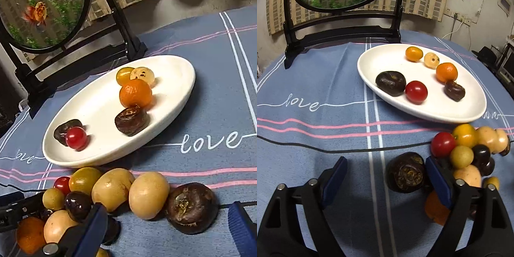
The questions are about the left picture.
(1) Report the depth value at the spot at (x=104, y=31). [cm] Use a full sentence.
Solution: Seen from the camera, the spot at (x=104, y=31) lies at a depth of 47.2 cm.
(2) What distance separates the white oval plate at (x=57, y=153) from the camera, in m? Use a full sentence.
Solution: Seen from the camera, the white oval plate at (x=57, y=153) lies at a depth of 0.309 m.
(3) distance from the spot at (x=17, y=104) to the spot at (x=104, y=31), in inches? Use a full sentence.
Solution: The straight-line distance between the spot at (x=17, y=104) and the spot at (x=104, y=31) is 55.8 in.
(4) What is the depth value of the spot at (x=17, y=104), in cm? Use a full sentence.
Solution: The distance between the lens and the spot at (x=17, y=104) is 159.7 cm.
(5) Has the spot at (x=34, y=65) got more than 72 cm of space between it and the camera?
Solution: yes
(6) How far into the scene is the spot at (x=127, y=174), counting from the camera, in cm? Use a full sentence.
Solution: The distance from the camera to the spot at (x=127, y=174) is 19.5 cm.
